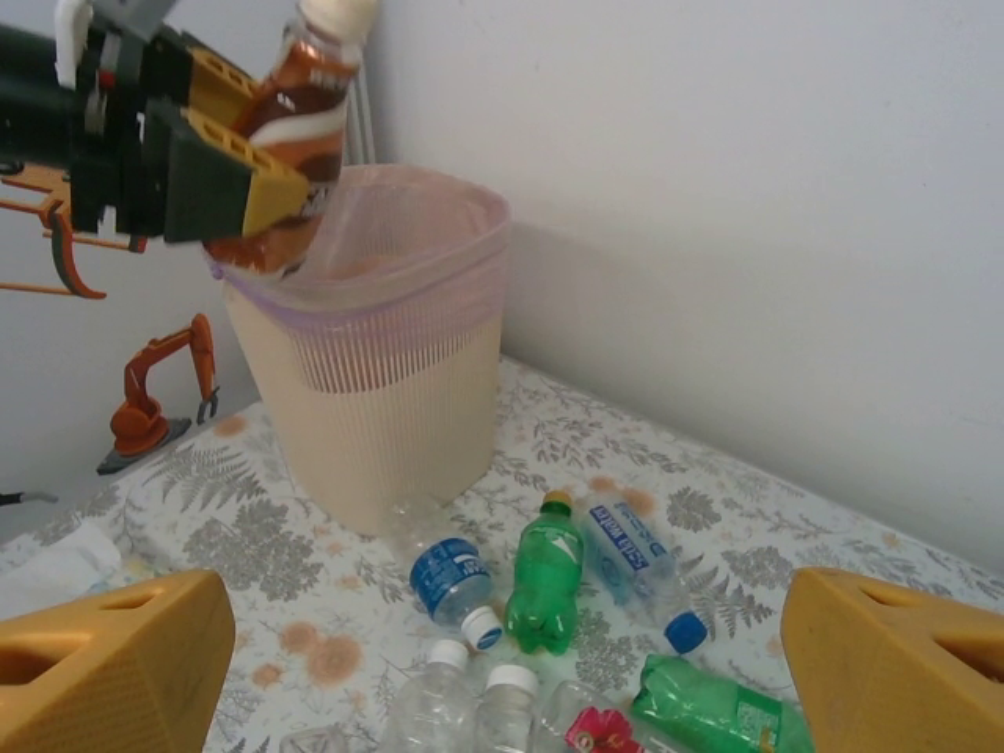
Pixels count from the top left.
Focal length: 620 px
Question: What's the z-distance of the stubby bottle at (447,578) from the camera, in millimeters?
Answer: Seen from the camera, the stubby bottle at (447,578) lies at a depth of 524 mm.

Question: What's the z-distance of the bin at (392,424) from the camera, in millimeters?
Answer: Seen from the camera, the bin at (392,424) lies at a depth of 548 mm.

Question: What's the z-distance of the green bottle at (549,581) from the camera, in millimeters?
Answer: Seen from the camera, the green bottle at (549,581) lies at a depth of 530 mm.

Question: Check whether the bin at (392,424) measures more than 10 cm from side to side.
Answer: yes

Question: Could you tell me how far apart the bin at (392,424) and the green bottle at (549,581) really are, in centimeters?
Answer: Taking depth into account, the bin at (392,424) and the green bottle at (549,581) are 19.2 cm apart.

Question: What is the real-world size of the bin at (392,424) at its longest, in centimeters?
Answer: The longest side of the bin at (392,424) is approximately 38.3 cm.

